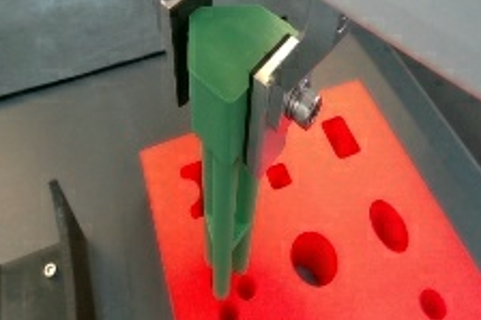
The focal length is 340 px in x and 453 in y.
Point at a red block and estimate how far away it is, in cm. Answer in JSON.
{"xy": [359, 316], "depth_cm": 24.1}
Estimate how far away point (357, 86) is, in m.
0.340
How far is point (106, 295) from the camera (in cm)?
30.1
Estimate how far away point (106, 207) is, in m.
0.340
